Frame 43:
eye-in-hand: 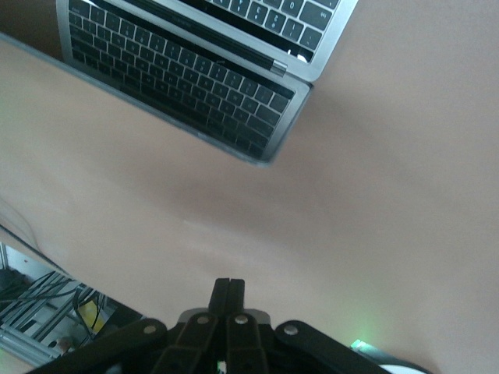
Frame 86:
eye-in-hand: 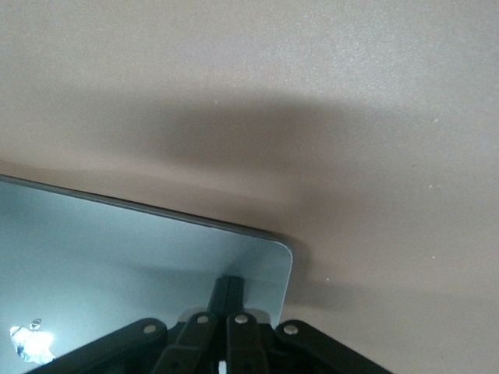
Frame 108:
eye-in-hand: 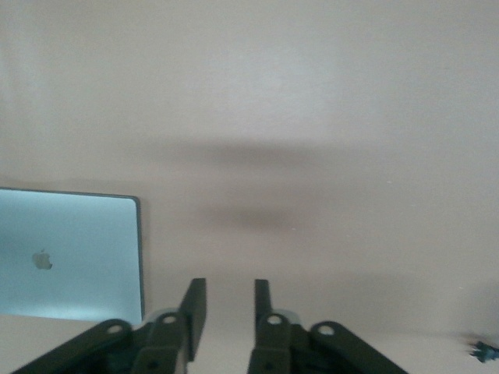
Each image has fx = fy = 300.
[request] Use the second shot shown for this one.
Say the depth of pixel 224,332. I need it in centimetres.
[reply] Around 12.7 centimeters
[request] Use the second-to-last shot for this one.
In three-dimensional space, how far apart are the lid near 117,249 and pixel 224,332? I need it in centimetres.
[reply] Around 7.9 centimeters
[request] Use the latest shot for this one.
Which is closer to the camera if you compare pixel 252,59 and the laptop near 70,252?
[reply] Pixel 252,59
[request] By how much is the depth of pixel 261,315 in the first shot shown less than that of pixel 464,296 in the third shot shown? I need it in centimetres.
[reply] 31.8 centimeters
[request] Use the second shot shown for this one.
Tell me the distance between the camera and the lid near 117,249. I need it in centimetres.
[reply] Around 16.6 centimeters
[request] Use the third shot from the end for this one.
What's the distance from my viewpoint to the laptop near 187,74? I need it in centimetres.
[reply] Around 33.2 centimeters
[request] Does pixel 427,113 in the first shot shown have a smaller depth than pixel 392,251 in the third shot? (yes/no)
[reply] Yes
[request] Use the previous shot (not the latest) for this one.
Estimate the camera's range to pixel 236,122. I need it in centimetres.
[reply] Around 14.7 centimeters
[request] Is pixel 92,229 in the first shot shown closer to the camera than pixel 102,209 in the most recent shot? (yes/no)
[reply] No
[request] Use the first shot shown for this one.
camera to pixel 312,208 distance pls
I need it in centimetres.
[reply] Around 38.5 centimeters
